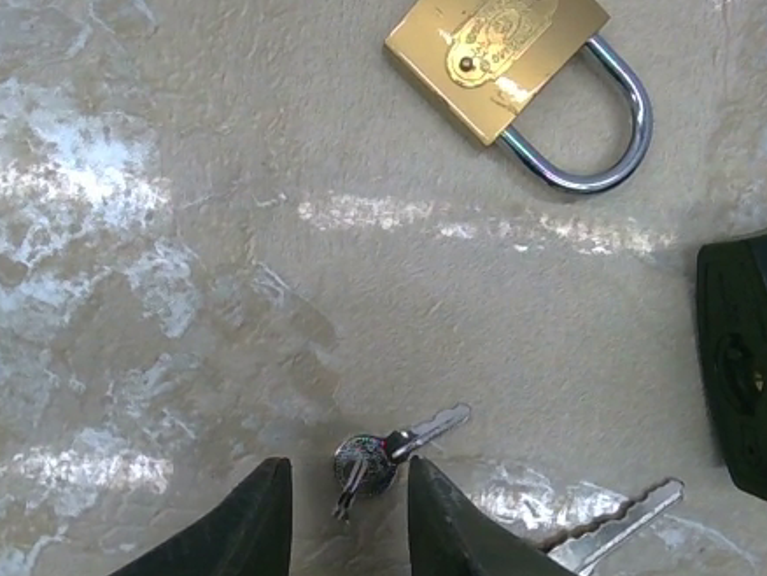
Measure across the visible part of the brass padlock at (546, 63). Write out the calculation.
Actual size ≈ 3.6 cm
Edge pixels: (476, 136), (600, 8)
Size in pixels = sqrt((600 - 476)^2 + (136 - 8)^2) = 178 px
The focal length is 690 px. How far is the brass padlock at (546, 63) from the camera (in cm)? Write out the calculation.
Distance = focal length * actual size / size in pixels = 690 * 3.6 / 178 = 14.0 cm
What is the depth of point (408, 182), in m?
0.15
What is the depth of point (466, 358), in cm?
16.1
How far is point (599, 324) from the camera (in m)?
0.16
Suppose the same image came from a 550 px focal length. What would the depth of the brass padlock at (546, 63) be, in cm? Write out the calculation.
Distance = focal length * actual size / size in pixels = 550 * 3.6 / 178 = 11.1 cm
